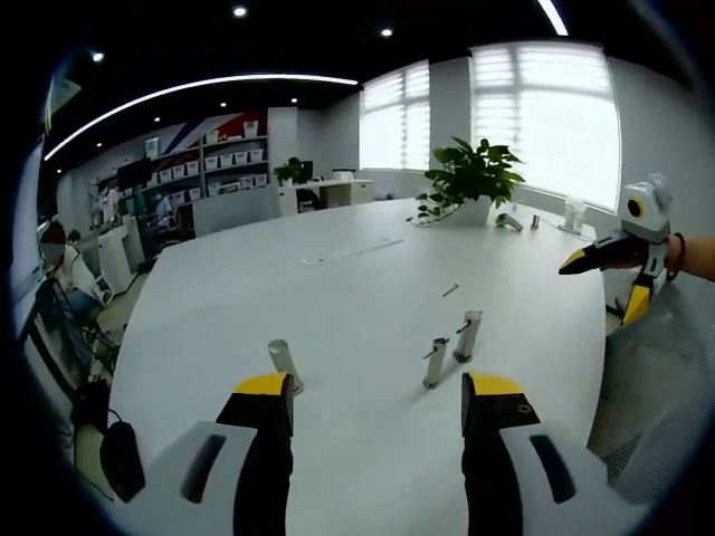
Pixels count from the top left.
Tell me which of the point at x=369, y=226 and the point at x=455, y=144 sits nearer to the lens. The point at x=369, y=226
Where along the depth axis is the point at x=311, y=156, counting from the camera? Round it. 5.0 m
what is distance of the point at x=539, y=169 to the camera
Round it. 1.8 m
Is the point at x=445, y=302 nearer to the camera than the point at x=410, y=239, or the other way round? The point at x=445, y=302
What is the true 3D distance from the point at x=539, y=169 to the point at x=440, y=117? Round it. 1.4 m
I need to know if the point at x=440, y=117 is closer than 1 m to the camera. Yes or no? No
